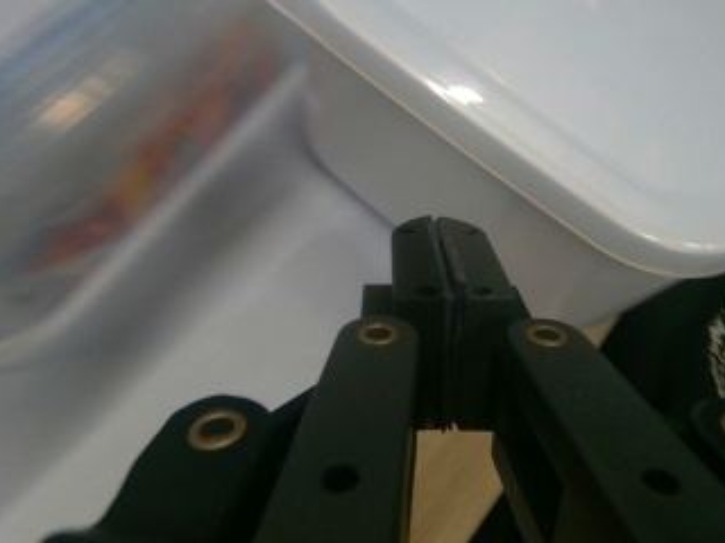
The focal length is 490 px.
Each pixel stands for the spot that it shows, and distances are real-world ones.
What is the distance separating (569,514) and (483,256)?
5.6 centimetres

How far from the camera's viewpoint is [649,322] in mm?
215

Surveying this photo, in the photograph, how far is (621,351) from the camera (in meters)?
0.210

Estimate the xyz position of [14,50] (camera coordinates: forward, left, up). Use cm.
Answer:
(17.2, 11.5, 7.4)

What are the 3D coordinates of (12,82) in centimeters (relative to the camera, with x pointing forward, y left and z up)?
(16.7, 11.2, 6.1)

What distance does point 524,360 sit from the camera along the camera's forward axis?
70 mm

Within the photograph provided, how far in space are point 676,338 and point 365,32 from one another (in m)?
0.185

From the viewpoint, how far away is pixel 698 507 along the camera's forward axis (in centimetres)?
4.5

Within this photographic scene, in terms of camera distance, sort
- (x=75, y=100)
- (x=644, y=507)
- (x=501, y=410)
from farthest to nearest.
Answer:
(x=75, y=100), (x=501, y=410), (x=644, y=507)

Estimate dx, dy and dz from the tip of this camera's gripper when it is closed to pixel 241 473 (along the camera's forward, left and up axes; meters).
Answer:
(-0.055, 0.032, -0.021)

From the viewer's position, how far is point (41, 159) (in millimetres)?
161

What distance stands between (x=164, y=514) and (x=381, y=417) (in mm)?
25

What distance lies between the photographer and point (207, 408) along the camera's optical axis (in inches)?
2.61

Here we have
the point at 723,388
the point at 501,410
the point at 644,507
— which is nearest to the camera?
the point at 644,507

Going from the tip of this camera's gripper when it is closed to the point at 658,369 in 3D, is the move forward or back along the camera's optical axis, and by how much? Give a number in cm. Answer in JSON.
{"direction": "forward", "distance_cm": 9.5}

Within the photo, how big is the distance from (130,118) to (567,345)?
0.163 meters

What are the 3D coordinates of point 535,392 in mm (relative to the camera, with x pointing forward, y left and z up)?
(65, -23, -16)

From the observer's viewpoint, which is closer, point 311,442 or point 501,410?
point 311,442

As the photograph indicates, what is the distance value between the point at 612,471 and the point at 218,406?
1.91 inches

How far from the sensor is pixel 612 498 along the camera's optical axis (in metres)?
0.047

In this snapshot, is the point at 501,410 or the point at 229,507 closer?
the point at 229,507

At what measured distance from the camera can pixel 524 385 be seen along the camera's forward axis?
0.069m

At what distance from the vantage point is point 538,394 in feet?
0.210

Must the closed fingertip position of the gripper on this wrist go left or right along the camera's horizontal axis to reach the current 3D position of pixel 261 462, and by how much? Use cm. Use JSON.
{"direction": "left", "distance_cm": 3.1}

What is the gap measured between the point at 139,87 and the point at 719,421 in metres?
0.188

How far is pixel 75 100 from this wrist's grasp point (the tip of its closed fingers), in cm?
13.8

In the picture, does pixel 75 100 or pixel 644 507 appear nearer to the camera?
pixel 644 507
